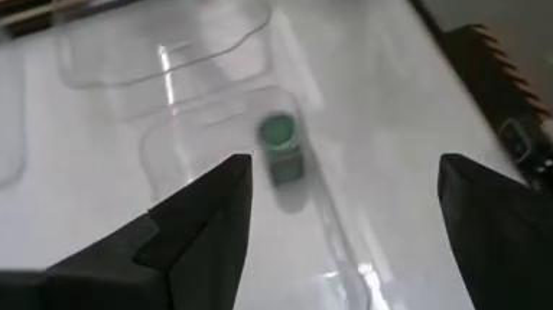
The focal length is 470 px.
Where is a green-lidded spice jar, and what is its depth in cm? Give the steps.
Pixel: (279, 136)
Edges: (265, 152), (300, 141)
Size in pixels = sqrt((300 - 265)^2 + (152 - 141)^2) = 37 px
Real size: about 3.7 cm
Distance from the camera = focal length * real size / size in pixels = 470 * 3.7 / 37 = 47.0 cm
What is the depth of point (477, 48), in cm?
165.3
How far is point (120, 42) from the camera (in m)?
0.683
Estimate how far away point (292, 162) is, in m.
0.504
